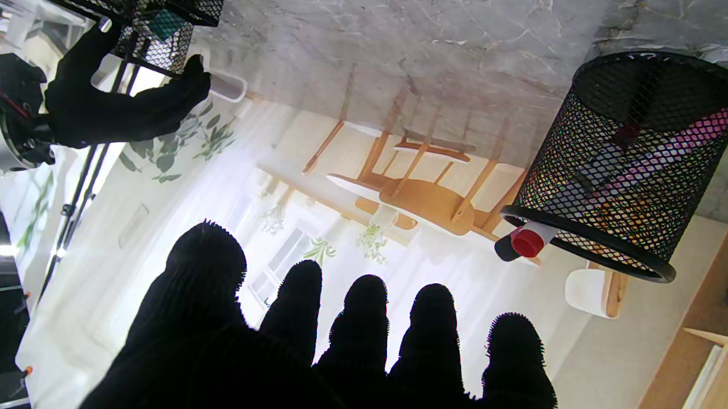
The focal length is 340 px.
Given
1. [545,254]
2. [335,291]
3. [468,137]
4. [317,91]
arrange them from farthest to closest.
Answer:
1. [317,91]
2. [335,291]
3. [468,137]
4. [545,254]

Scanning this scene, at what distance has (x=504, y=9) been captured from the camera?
188 mm

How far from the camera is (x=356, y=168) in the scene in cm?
65.6

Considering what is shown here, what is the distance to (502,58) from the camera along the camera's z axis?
23.4 cm

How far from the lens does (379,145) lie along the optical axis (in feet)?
2.114

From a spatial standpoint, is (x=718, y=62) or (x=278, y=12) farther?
(x=278, y=12)

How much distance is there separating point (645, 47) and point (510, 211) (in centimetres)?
10.0

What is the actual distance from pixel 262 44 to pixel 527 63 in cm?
34.8

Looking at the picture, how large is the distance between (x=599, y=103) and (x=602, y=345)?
26.2 cm

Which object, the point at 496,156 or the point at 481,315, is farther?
the point at 496,156

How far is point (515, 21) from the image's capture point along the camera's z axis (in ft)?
0.635

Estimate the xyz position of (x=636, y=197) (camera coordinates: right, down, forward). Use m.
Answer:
(0.134, -0.003, 0.170)

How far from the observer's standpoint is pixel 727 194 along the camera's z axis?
276 mm

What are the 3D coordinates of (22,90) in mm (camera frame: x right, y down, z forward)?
(-348, -116, 326)

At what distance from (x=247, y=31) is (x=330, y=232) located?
0.334 m

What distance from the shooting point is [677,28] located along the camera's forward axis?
0.497 feet

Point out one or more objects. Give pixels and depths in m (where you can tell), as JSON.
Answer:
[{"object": "red-capped marker", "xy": [528, 241], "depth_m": 0.176}, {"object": "black mesh desk organizer", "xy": [149, 26]}, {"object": "round black mesh pen cup", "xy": [630, 169]}]

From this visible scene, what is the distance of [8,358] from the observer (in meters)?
1.925
